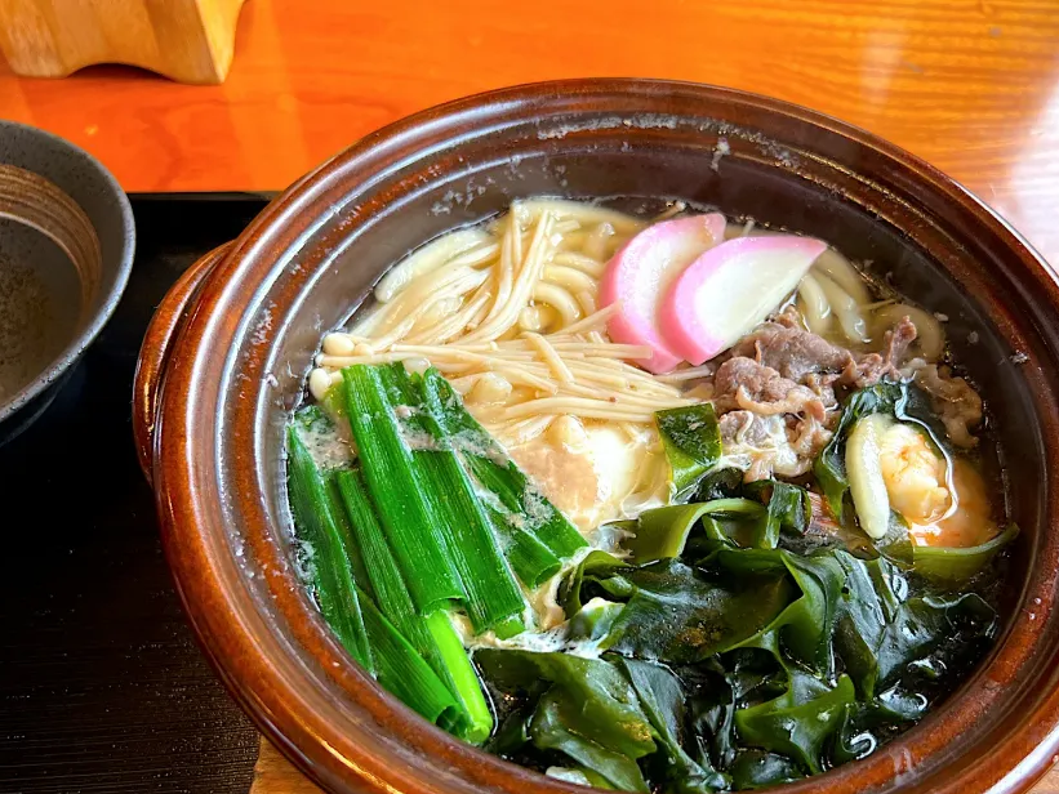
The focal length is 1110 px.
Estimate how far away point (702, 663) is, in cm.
23.1
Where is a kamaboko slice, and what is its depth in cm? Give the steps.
Pixel: (732, 291)
Edges: (664, 340), (817, 239)
Apparent size = sqrt((817 - 664)^2 + (340 - 239)^2) = 183 px
Physical size ≈ 4.6 cm
Distance = focal length * physical size / apparent size = 1110 * 4.6 / 183 = 27.9 cm
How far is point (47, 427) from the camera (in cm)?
28.1
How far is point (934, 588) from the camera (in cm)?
24.8
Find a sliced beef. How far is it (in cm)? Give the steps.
Pixel: (792, 351)
Edges: (738, 342), (851, 358)
Apparent size = sqrt((851 - 738)^2 + (358 - 342)^2) = 114 px
Physical size ≈ 2.8 cm
Distance = focal length * physical size / apparent size = 1110 * 2.8 / 114 = 27.3 cm
